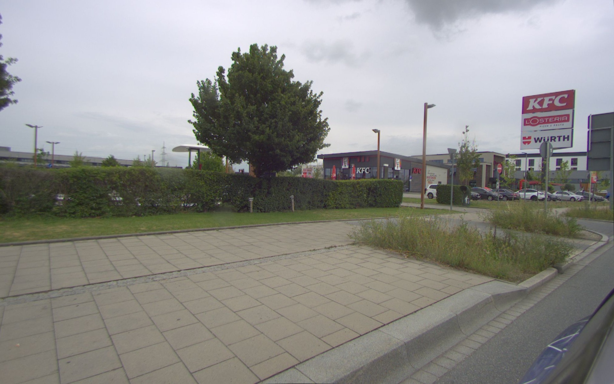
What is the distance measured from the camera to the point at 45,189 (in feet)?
27.6

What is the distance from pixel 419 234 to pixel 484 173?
76457 millimetres

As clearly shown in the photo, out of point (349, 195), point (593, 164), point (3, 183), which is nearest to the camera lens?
point (3, 183)

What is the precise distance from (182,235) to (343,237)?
3.51 meters

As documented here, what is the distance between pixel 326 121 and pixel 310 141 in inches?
50.3

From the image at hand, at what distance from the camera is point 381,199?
673 inches

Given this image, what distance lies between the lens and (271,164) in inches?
472

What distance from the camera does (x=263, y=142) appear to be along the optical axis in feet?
35.1

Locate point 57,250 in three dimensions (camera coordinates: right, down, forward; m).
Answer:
(-3.95, 0.97, 5.12)

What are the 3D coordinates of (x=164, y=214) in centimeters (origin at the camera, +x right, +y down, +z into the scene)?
(-431, 78, 989)

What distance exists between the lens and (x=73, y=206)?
8.84 metres

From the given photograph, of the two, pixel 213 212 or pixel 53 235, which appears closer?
pixel 53 235

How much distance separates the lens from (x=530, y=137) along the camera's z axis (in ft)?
209

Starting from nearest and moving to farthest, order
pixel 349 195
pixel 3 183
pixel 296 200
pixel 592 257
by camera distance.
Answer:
pixel 592 257 → pixel 3 183 → pixel 296 200 → pixel 349 195

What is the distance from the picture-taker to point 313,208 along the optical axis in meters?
14.2

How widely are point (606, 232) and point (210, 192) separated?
13.2m

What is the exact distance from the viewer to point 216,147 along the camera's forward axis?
10.9m

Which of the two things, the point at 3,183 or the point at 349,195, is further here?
the point at 349,195

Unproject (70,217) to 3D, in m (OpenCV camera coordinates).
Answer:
(-6.32, 0.76, 8.64)

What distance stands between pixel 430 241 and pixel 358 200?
912 cm

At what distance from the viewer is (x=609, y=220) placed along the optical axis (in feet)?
49.2

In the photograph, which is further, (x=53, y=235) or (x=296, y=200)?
(x=296, y=200)

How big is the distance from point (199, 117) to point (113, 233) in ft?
20.9
